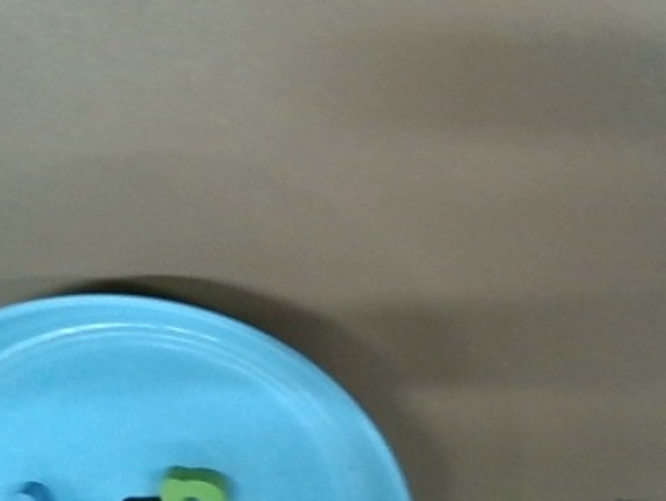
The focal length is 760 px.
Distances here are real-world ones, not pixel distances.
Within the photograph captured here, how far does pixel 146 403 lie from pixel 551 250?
15.2 cm

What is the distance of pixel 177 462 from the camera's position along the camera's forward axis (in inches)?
11.12

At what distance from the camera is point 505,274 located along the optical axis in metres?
0.26

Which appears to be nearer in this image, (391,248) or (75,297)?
(75,297)

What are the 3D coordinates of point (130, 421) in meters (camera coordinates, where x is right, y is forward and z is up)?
(-0.070, 0.278, -0.060)

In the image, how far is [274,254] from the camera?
0.870 feet

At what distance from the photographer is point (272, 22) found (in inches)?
9.63

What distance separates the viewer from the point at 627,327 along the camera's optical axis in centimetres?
26.8

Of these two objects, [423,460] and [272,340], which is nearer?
[272,340]

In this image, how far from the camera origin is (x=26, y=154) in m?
0.26

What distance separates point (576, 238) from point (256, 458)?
0.14m

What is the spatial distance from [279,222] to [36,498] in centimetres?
13.0

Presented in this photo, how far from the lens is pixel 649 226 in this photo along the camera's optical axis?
25.7 centimetres

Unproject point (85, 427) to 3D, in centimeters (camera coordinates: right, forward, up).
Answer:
(-8.6, 28.0, -6.2)

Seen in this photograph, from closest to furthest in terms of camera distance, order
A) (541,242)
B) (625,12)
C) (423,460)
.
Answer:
(625,12) < (541,242) < (423,460)

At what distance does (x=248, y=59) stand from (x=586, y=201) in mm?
122

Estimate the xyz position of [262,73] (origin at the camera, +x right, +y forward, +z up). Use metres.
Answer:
(-0.022, 0.249, 0.057)

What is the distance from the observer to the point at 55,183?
262mm

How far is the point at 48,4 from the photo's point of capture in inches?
9.70

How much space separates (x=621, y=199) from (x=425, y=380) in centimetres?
9.5

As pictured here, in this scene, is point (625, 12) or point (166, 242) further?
point (166, 242)

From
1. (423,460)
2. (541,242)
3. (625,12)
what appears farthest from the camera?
(423,460)

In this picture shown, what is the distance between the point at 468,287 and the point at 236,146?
0.303 feet
